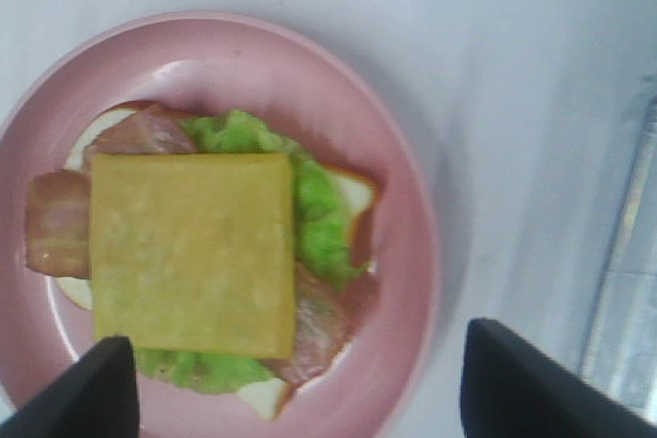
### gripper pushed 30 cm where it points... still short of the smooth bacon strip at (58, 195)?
No.

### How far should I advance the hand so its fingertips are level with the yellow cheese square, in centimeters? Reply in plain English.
12.8 cm more.

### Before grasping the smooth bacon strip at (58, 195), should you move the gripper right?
No.

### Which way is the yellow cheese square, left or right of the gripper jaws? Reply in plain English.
Left, that's it.

